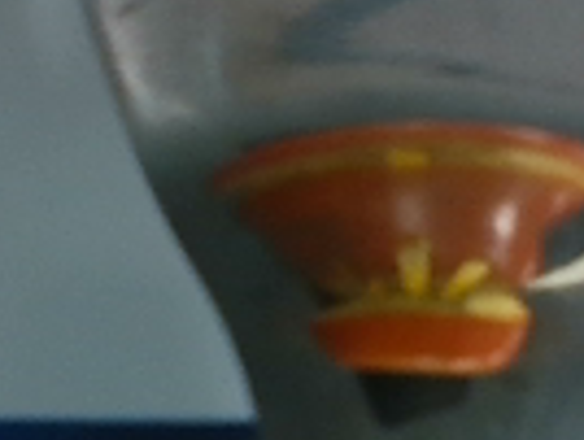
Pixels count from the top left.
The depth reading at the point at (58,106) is 5.8 inches.
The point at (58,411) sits 5.7 inches from the camera.
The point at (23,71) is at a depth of 5.8 inches.
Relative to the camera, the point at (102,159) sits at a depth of 5.8 inches.
